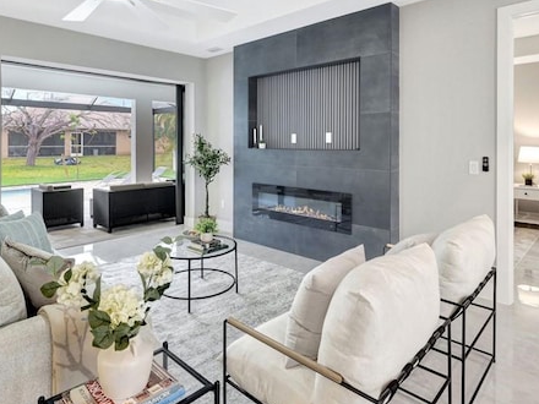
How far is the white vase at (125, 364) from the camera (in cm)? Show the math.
Opposite edges: (97, 376), (155, 347)
Actual size ≈ 22.6 cm
Size in pixels = √((155 - 97)² + (376 - 347)²) = 65 px
Focal length ≈ 360 px
Distance = focal length × actual size / size in pixels = 360 × 22.6 / 65 = 125.2 cm
